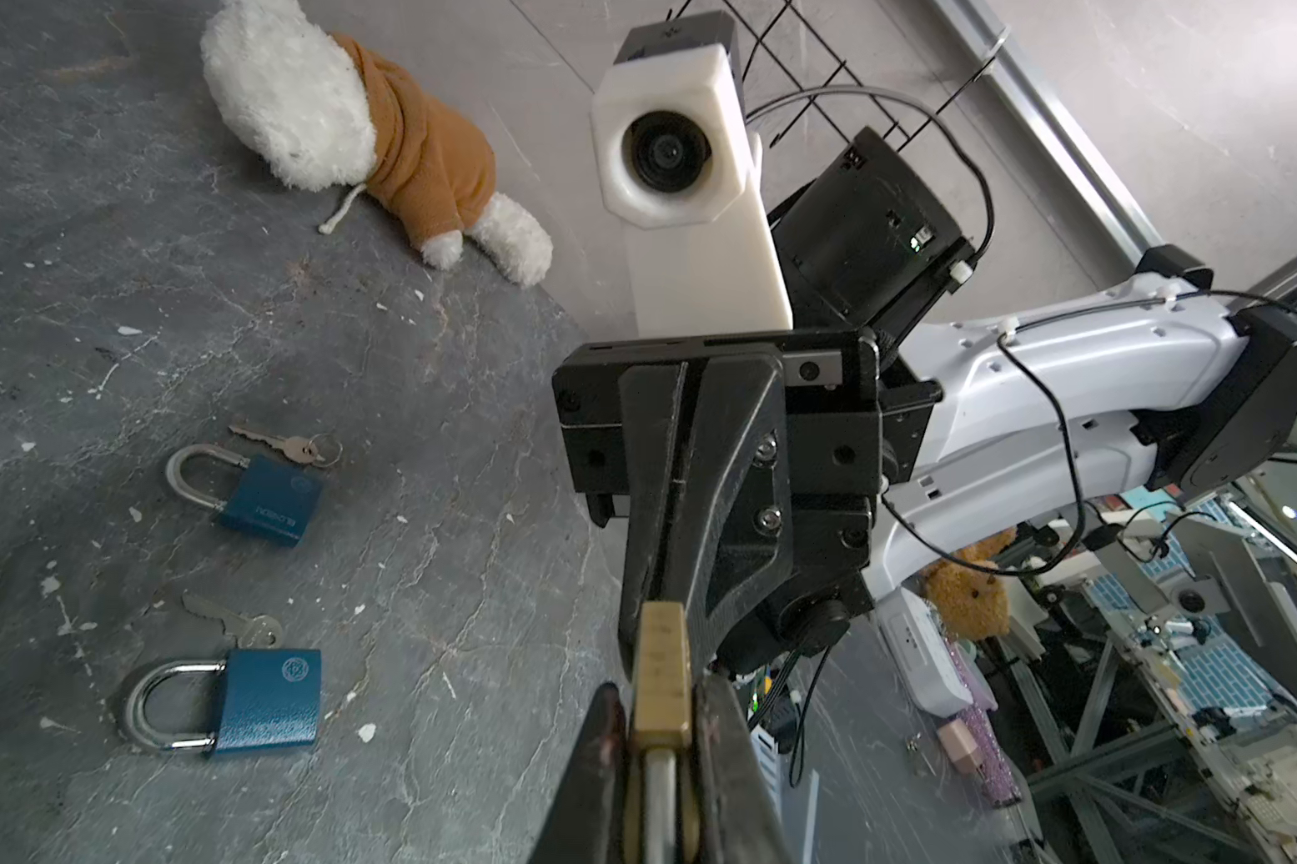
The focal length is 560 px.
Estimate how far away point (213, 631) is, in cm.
23.7
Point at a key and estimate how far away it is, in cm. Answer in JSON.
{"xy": [257, 631], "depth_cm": 24.8}
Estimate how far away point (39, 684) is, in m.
0.194
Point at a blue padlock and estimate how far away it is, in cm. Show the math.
Position in the image: (273, 499)
Edge pixels: (227, 527), (250, 458)
Size in pixels = sqrt((250 - 227)^2 + (527 - 458)^2) = 73 px
Real size: about 3.3 cm
Depth = focal length * real size / size in pixels = 560 * 3.3 / 73 = 25.3 cm
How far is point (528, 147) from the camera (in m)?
0.656
